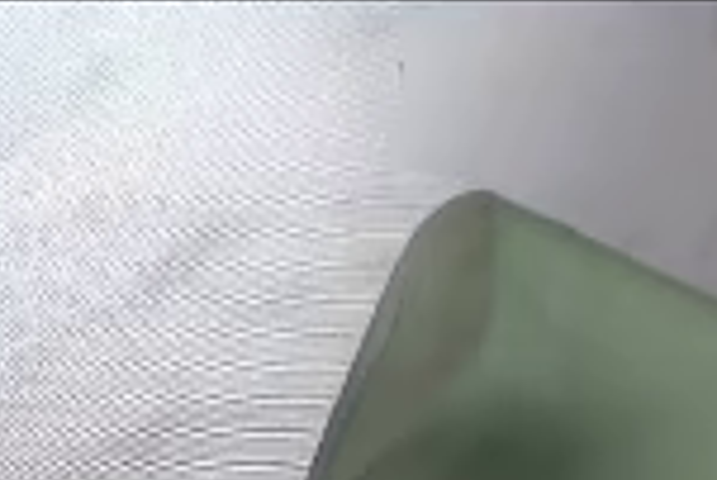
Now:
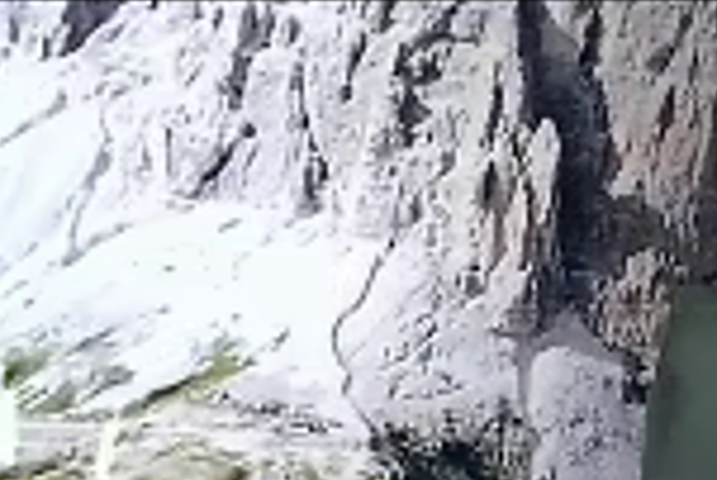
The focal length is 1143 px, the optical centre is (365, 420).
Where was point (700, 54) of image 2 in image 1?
out of view
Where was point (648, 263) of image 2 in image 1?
out of view
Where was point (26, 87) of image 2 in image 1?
out of view
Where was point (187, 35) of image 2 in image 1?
out of view
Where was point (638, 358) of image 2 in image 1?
out of view
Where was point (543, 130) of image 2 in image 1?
out of view
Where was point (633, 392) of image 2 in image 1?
out of view
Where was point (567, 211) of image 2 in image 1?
out of view
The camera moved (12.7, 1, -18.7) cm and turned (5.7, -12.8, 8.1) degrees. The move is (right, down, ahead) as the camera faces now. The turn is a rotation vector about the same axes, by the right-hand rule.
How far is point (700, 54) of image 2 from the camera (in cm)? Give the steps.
Match in image 1: out of view, so can't triangulate
Depth by eye: about 42.9 cm
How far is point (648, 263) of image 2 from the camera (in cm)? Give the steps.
Match in image 1: out of view, so can't triangulate
Depth by eye: about 44.3 cm
